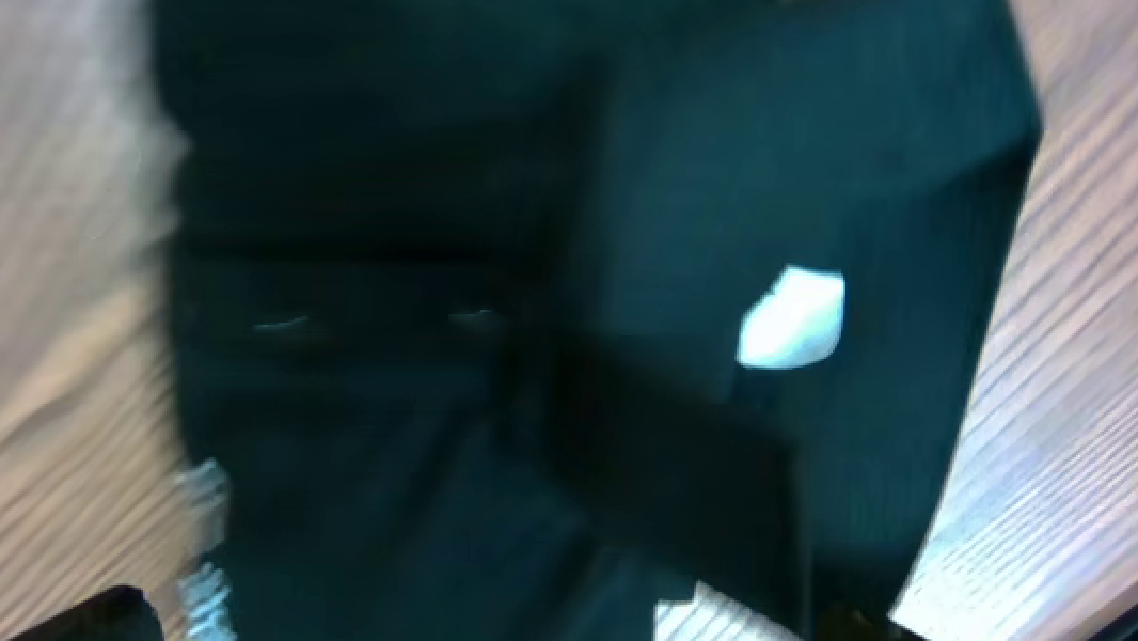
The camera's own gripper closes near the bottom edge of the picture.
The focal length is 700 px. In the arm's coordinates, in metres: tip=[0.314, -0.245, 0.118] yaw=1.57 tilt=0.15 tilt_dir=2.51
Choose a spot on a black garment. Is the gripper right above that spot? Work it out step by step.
Black garment: at (509, 182)
Going straight down, the gripper lands at: (446, 354)
Gap right in the image ≈ 0.018 m
Gap up in the image ≈ 0.051 m
Image right, in the arm's axes = (cos(yaw), sin(yaw)) = (cos(1.57), sin(1.57)) = (0.001, 1.000)
Image up, in the arm's axes = (-sin(yaw), cos(yaw)) = (-1.000, 0.001)
Move = gap right × image right + gap up × image up = 0.018 × (0.001, 1.000) + 0.051 × (-1.000, 0.001) = (-0.051, 0.018) m
Target = tip + move = (0.314, -0.245) + (-0.051, 0.018) = (0.263, -0.227) m
Distance to move = √((-0.051)² + 0.018²) = 0.054 m
Lined up (within 0.02 m)? 0.054 ≥ 0.02, so no
